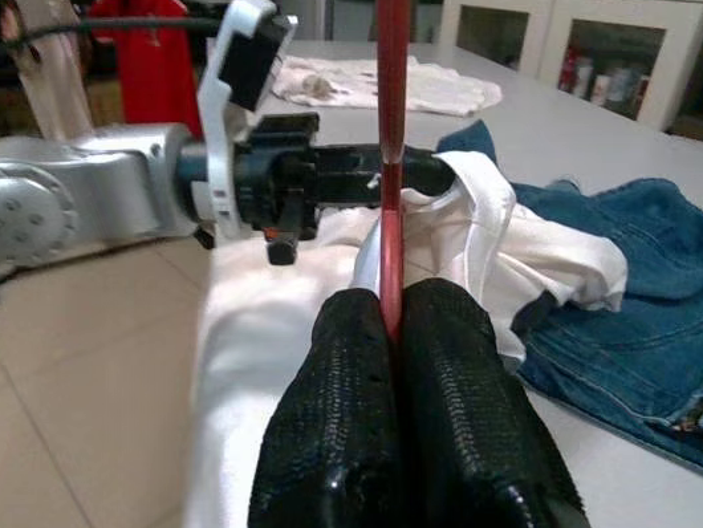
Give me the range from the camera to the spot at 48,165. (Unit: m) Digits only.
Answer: 0.243
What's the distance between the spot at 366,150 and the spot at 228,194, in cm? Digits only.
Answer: 7.0
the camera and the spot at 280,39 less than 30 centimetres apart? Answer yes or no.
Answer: yes
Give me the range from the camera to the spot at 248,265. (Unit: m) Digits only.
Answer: 0.373
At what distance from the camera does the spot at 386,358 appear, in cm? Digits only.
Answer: 7.2
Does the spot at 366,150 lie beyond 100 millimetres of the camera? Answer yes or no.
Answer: yes
